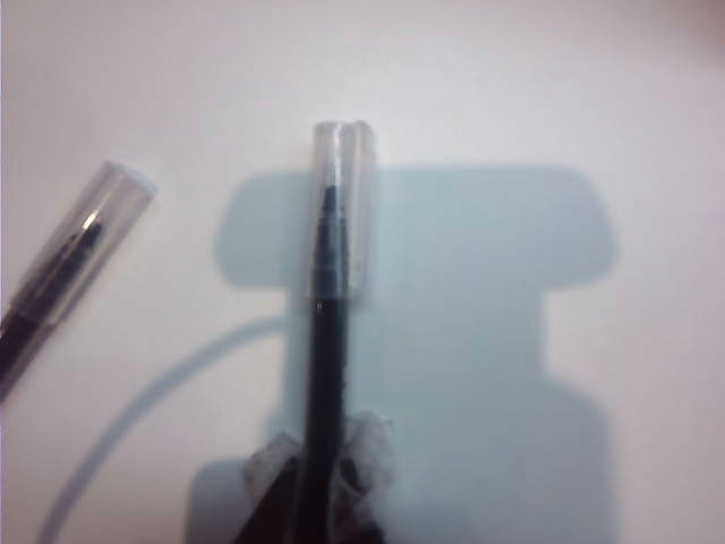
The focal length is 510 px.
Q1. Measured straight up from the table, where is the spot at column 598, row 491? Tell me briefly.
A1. Relative to the table, the height of the spot at column 598, row 491 is 0 millimeters.

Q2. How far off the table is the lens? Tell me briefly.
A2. The camera is 105 millimeters above the table.

